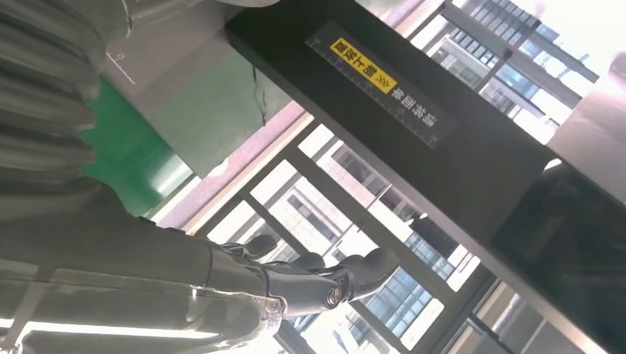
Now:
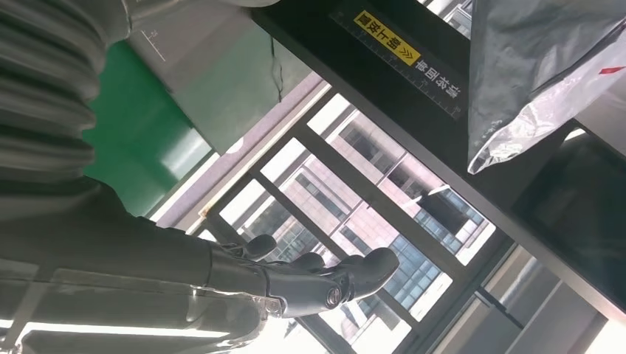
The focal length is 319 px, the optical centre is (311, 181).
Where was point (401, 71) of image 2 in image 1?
[377, 99]
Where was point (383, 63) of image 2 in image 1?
[359, 90]
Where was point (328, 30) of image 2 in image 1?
[304, 56]
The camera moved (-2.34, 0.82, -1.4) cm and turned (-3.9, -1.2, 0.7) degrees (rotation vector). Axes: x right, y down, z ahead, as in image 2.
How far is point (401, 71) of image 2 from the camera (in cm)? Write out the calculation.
Same point in image 1: (377, 99)
Lens distortion: small
With the camera's turn undone = (377, 99) rotated by (3.9, 1.2, -0.7) degrees = (384, 74)
Shift in x = 384 - 401 = -17 px
Pixels from centre = 384 - 311 = 73 px
Depth = (focal length * move right - pixels from centre * move ahead) / shift = (319 * (-2.34) - 73 * (-1.4)) / (-17) = (-746.46 - (-102.2)) / (-17) = -644.26 / (-17) = 37.9 cm
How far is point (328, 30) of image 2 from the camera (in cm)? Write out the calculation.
Same point in image 1: (304, 56)
Lens distortion: small
With the camera's turn undone = (304, 56) rotated by (3.9, 1.2, -0.7) degrees = (309, 30)
Shift in x = 309 - 328 = -19 px
Pixels from centre = 309 - 311 = -2 px
Depth = (focal length * move right - pixels from centre * move ahead) / shift = (319 * (-2.34) - (-2) * (-1.4)) / (-19) = (-746.46 - 2.8) / (-19) = -749.26 / (-19) = 39.4 cm
